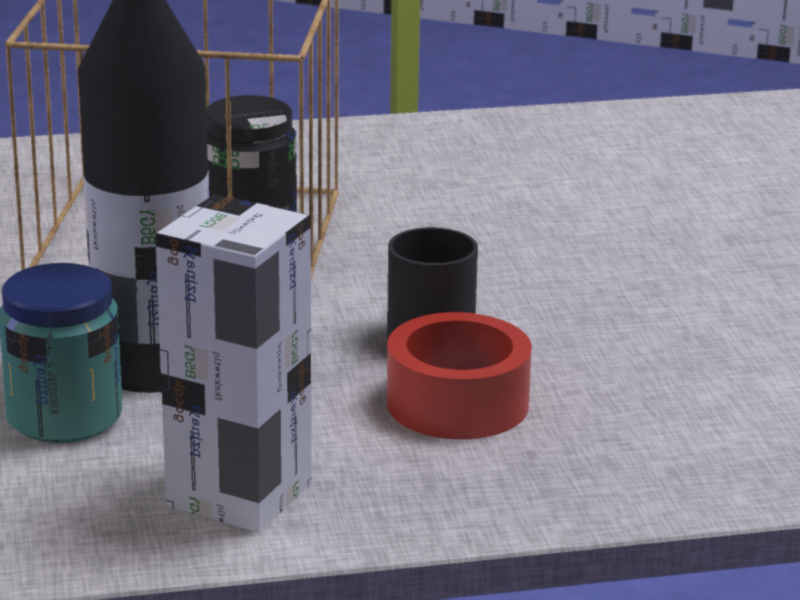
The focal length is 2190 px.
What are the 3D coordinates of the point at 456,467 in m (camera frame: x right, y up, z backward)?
(0.039, -0.114, -1.493)

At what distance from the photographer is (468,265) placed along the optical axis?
1614 millimetres

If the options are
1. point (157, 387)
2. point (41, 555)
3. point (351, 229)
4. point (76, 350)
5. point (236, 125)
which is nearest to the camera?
point (41, 555)

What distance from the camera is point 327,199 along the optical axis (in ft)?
6.066

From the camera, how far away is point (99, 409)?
1511 mm

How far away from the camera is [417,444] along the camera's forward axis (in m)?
1.521

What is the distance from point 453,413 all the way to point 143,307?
233mm

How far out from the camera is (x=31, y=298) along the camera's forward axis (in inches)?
58.28

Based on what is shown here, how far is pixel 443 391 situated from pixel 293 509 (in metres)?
0.143

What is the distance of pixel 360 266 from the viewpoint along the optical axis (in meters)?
1.777

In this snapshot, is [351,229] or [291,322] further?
[351,229]

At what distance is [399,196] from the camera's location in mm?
1905

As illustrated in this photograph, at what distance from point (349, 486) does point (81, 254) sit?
0.425m

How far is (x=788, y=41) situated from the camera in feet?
15.417

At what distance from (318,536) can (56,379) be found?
219mm

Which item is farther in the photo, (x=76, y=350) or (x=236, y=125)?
(x=236, y=125)

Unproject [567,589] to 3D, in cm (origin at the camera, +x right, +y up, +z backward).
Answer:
(22.1, -38.2, -289.1)
